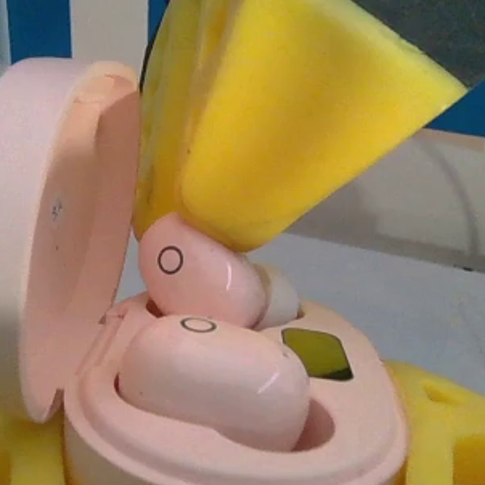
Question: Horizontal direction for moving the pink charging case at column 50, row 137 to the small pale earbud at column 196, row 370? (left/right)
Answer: right

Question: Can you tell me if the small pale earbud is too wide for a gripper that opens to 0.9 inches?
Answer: no

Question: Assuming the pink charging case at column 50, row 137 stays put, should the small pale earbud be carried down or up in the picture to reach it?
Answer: up

